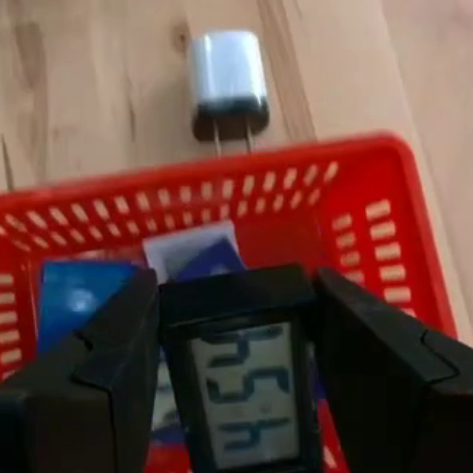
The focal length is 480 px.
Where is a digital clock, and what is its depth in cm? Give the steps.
Location: (232, 315)
Edge pixels: (171, 379), (311, 372)
Apparent size = √((311 - 171)² + (379 - 372)²) = 140 px
Actual size ≈ 2.9 cm
Distance from the camera = focal length · actual size / apparent size = 480 · 2.9 / 140 = 9.9 cm
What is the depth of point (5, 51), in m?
0.208
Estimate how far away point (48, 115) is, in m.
0.203
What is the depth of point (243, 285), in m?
0.100
